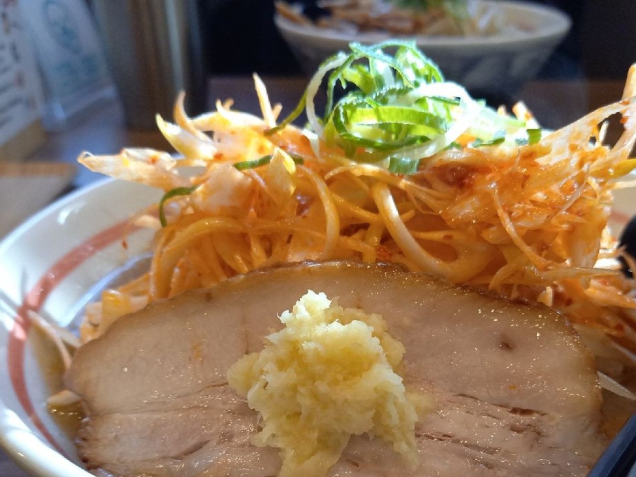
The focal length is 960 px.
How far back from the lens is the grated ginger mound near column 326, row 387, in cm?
20.5 centimeters.
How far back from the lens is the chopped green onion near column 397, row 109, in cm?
25.7 centimeters.
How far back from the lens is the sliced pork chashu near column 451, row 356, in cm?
23.3 centimeters.
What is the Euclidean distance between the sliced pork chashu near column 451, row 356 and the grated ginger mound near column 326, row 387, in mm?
41 millimeters.
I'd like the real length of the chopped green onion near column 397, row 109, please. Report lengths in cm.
6.5 centimeters.
